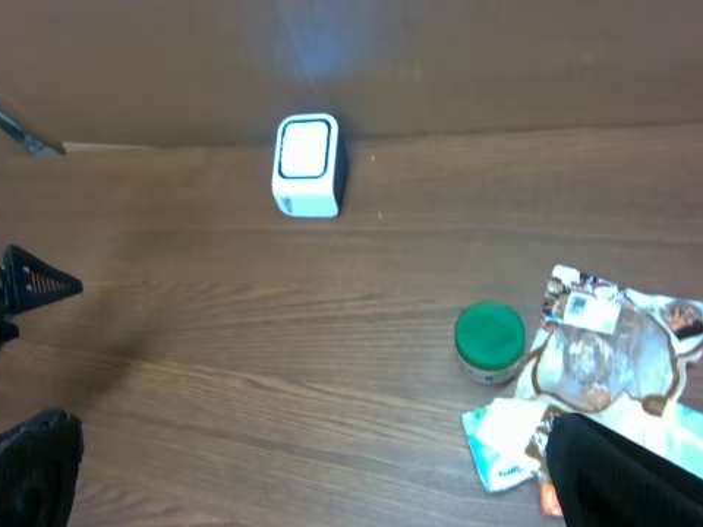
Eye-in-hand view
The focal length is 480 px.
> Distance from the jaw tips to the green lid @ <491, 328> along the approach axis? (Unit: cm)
31.7 centimeters
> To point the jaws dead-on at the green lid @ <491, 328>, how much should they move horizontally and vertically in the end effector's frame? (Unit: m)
0.157 meters right and 0.177 meters down
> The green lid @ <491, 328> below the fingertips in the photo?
no
